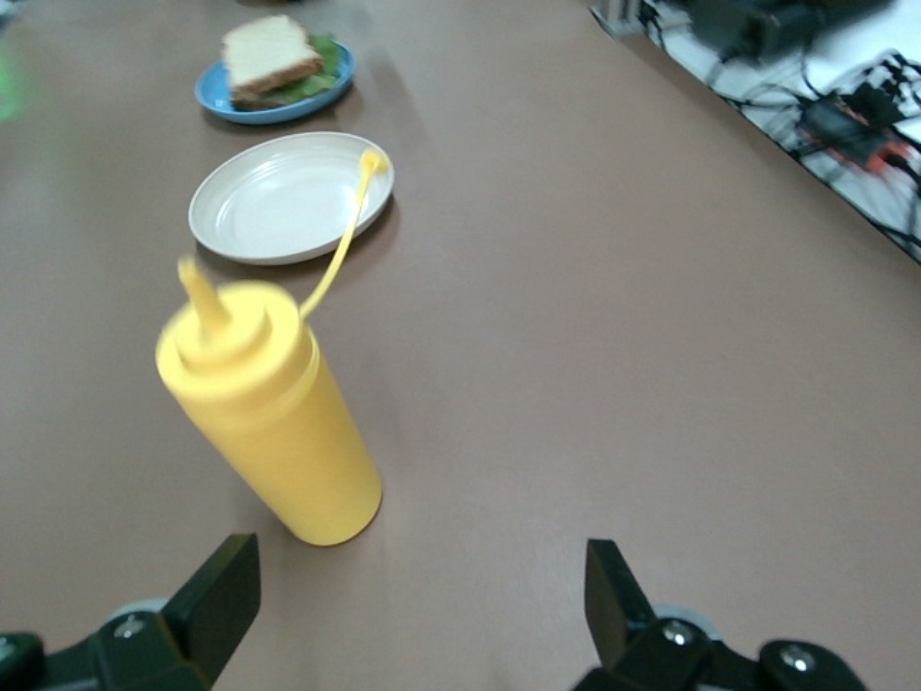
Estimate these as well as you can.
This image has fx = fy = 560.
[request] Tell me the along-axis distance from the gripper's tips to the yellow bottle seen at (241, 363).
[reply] I'd say 60 mm.
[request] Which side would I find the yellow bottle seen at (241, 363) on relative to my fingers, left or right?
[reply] Hmm, left.
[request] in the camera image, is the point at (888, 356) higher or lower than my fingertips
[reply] The point at (888, 356) is higher in the camera image.
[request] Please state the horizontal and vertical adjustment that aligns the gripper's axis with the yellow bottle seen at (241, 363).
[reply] Shift 76 mm to the left and 47 mm up.
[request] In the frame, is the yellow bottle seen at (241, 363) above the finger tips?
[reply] Yes.
